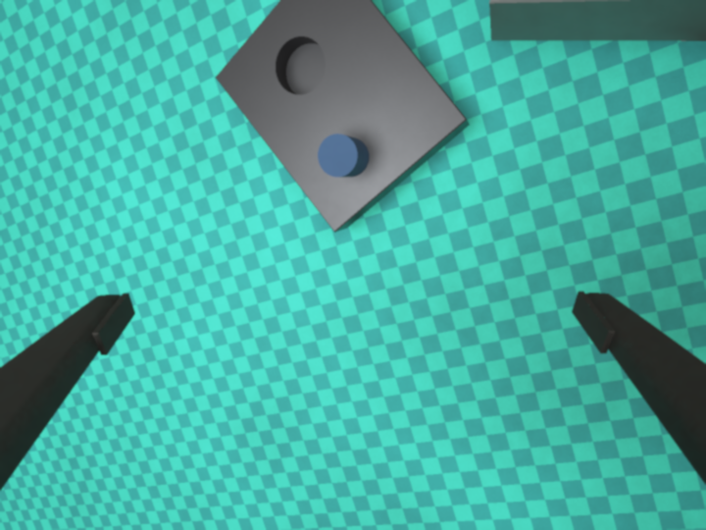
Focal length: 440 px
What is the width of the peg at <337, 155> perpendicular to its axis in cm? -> 1.6
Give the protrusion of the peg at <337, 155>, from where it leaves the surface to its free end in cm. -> 1.7
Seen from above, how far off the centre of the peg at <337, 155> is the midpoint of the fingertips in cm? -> 4.7
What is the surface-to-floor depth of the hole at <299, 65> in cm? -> 1.1
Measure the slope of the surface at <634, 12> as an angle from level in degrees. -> 90
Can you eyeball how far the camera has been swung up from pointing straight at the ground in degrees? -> 21
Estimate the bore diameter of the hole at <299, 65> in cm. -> 2.3
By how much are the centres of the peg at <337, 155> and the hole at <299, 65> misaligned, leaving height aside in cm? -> 4.4
